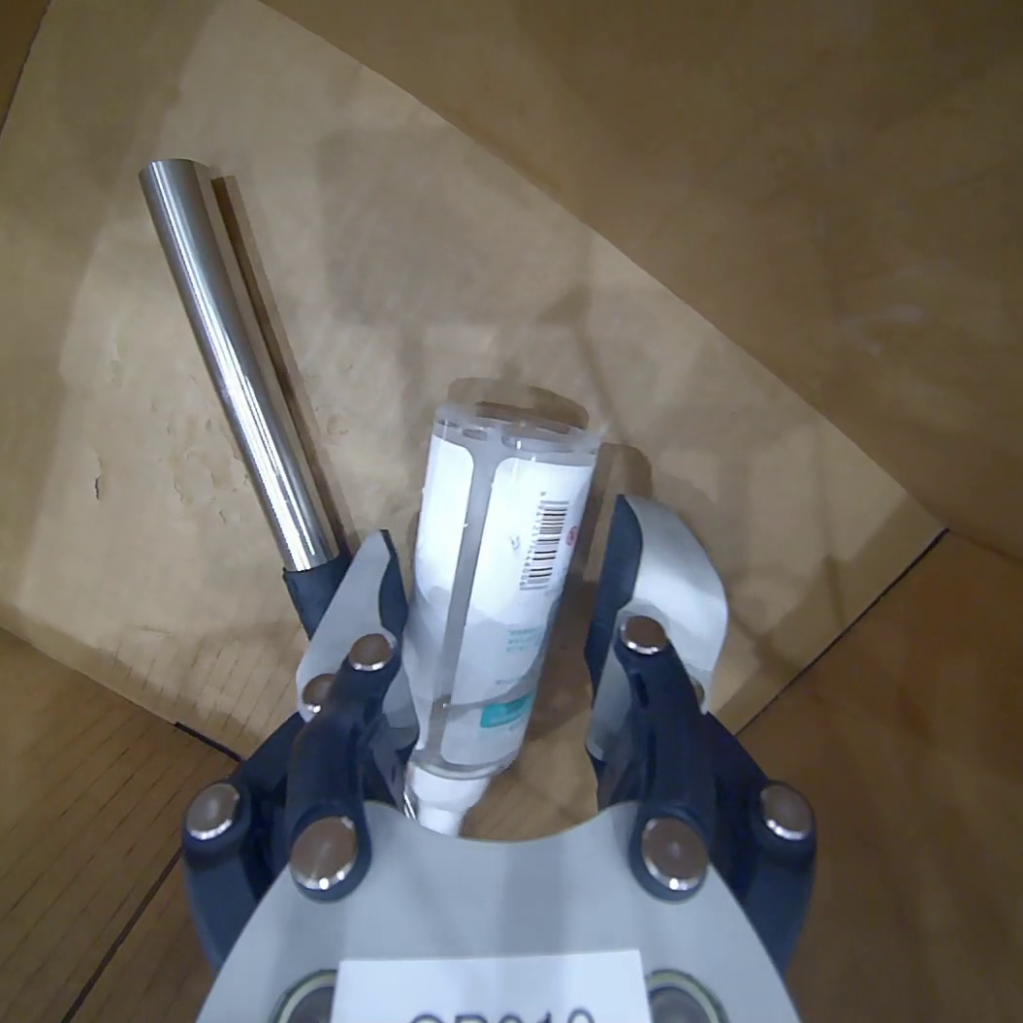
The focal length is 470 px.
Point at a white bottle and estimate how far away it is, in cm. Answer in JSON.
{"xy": [508, 478], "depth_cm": 10.2}
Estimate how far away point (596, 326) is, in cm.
12.5
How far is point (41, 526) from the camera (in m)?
0.151
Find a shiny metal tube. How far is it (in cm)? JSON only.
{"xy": [180, 197], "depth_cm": 10.5}
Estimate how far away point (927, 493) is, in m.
0.129
